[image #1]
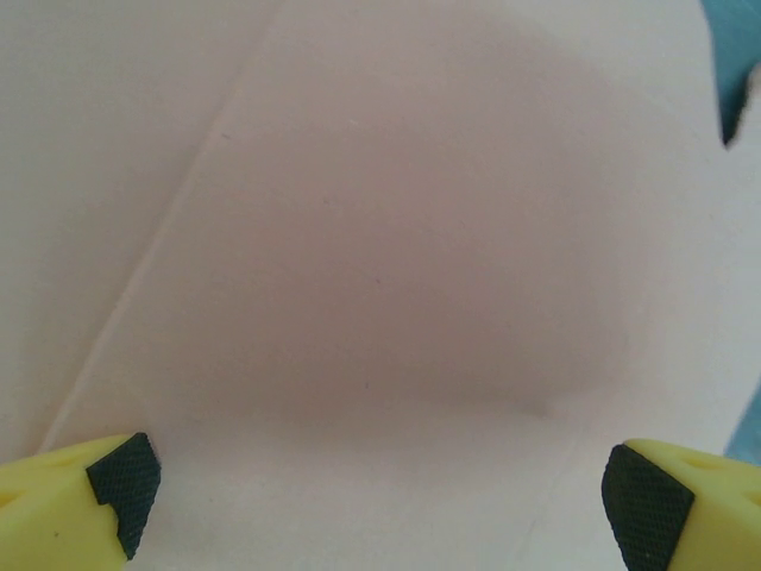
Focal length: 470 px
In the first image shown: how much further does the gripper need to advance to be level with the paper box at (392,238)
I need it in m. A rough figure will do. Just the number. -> 0.03
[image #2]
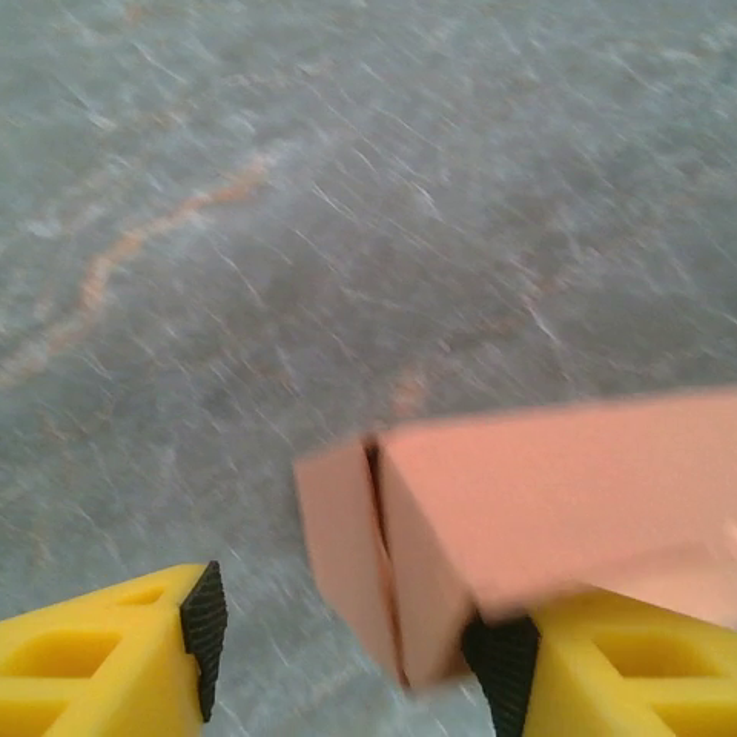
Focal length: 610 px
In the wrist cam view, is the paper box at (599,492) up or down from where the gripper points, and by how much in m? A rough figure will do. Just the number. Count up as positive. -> 0.02
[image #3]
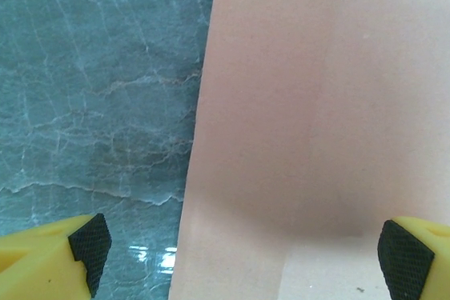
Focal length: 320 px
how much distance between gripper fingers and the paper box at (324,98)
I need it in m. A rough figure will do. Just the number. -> 0.05
